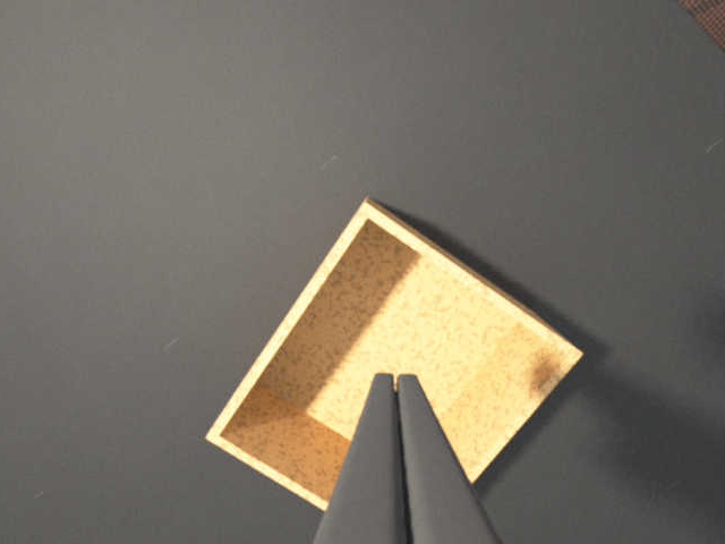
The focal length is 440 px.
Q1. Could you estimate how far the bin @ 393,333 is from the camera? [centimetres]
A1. Roughly 34.2 cm

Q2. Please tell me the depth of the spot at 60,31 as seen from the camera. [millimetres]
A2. Roughly 306 mm

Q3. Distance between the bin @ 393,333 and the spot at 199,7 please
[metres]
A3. Roughly 0.272 m

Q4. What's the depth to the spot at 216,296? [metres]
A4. Roughly 0.343 m

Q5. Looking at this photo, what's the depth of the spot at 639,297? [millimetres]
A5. Roughly 333 mm

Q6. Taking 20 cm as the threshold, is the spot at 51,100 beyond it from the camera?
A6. Yes

